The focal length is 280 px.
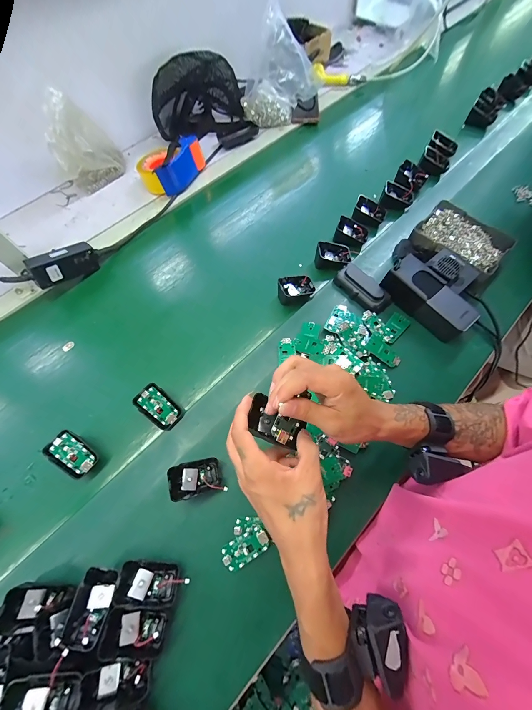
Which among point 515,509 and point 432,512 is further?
point 432,512

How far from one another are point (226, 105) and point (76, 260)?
0.61 m

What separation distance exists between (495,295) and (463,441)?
327 millimetres

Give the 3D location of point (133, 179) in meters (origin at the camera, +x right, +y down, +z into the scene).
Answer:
(-0.336, -0.444, 0.706)

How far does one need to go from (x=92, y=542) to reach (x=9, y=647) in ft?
0.36

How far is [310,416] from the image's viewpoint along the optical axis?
27.9 centimetres

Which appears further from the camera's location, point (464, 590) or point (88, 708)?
point (88, 708)

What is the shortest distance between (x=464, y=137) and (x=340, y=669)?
1068mm

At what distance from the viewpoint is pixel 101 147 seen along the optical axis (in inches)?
26.25

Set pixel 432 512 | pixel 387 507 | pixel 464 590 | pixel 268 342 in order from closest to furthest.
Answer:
pixel 464 590
pixel 432 512
pixel 387 507
pixel 268 342

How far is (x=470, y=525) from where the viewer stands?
236 mm

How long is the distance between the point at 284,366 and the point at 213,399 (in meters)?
0.18

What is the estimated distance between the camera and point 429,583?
9.23 inches

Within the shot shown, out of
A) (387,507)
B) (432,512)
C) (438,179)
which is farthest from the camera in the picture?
(438,179)

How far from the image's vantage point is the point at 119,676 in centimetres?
31.4

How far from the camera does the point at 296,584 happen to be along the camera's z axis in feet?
0.77

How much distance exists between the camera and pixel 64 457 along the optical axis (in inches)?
15.89

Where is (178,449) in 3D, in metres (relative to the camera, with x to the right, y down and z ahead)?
(-0.131, 0.141, 0.419)

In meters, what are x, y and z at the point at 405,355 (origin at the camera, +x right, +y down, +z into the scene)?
(0.239, 0.001, 0.478)

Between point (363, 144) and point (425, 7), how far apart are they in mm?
471

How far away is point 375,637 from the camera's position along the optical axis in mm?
228

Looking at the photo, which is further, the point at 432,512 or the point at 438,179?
the point at 438,179

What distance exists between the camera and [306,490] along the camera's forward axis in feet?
0.82
